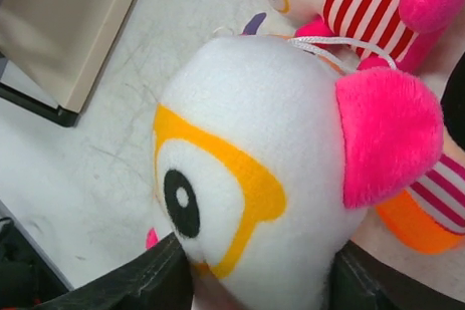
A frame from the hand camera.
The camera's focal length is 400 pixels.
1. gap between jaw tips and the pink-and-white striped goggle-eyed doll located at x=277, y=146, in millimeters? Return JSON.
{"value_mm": 60}
